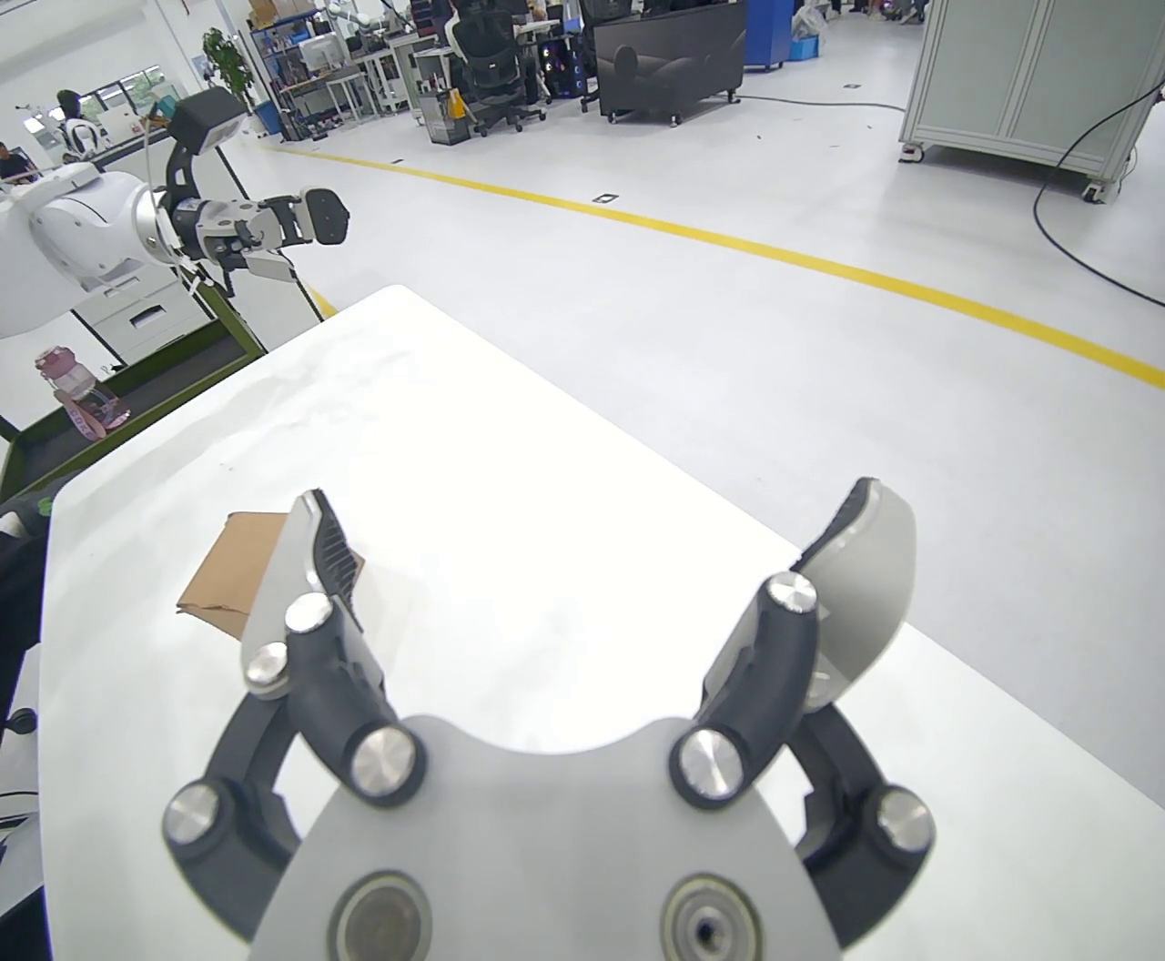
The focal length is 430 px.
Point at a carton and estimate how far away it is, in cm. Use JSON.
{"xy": [228, 564], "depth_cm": 31.0}
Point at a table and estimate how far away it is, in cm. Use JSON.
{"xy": [454, 410], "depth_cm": 49.3}
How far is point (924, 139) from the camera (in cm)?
205.2
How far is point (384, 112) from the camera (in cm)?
291.1
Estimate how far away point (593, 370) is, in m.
1.424
